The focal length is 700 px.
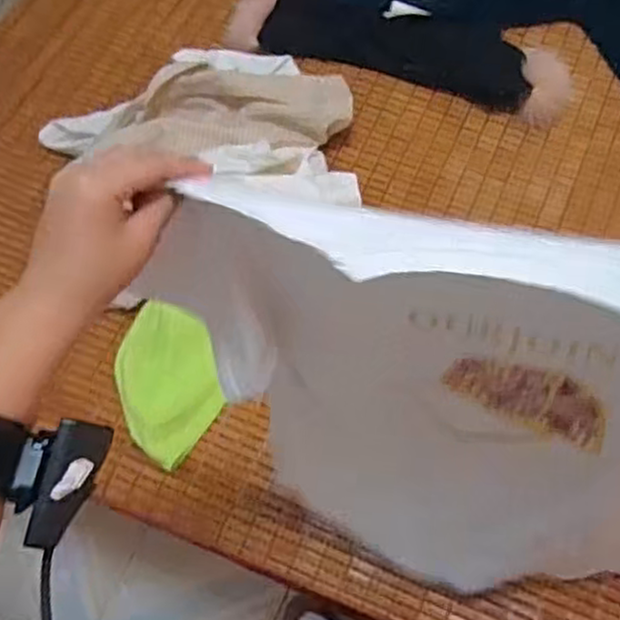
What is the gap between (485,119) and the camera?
3.548ft

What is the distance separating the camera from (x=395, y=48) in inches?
44.76

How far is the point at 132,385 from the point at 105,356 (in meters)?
0.072

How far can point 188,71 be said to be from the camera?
42.31 inches

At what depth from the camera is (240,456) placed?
917 mm

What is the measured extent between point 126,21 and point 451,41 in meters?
0.562

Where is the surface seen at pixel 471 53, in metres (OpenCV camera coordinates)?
(0.260, -0.413, 1.103)

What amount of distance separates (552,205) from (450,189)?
153mm

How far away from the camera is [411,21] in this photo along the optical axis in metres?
1.133

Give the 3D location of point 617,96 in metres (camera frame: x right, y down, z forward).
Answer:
(0.488, -0.338, 1.060)

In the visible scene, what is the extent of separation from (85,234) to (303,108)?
735 mm

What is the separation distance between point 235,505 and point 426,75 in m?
0.721

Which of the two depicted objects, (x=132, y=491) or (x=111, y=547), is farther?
(x=111, y=547)

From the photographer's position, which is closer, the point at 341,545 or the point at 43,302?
the point at 43,302

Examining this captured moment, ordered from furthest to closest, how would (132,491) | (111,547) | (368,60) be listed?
(111,547), (368,60), (132,491)

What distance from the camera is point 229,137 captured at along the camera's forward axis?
42.06 inches

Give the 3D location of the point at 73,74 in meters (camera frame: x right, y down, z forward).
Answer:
(-0.389, -0.394, 1.231)

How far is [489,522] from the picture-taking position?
707 millimetres

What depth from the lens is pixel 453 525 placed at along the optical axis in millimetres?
721

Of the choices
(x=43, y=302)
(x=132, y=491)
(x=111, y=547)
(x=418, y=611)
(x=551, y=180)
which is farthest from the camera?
(x=111, y=547)

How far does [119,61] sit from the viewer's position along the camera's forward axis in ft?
4.061

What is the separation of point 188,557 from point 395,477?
856mm

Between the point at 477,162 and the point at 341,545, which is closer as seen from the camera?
the point at 341,545
